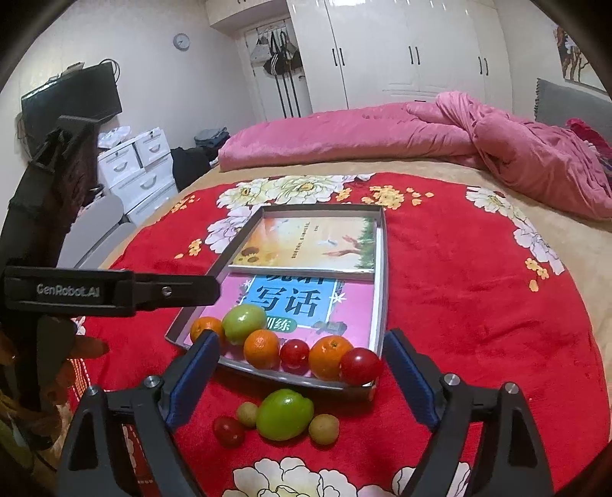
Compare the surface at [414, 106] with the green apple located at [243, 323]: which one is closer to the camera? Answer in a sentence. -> The green apple located at [243, 323] is closest.
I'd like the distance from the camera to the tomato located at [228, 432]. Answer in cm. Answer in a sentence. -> The camera is 15.9 cm from the tomato located at [228, 432].
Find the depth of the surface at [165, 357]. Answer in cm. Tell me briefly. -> Approximately 23.4 cm.
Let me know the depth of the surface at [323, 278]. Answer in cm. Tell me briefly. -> Roughly 29.8 cm from the viewpoint.
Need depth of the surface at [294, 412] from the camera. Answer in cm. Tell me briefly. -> Roughly 15.8 cm.
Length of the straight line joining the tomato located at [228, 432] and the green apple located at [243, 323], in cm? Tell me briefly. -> roughly 10.7 cm
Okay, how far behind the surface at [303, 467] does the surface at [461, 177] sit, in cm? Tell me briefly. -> Just about 34.3 cm.
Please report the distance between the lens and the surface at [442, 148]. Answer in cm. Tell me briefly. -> About 56.3 cm.
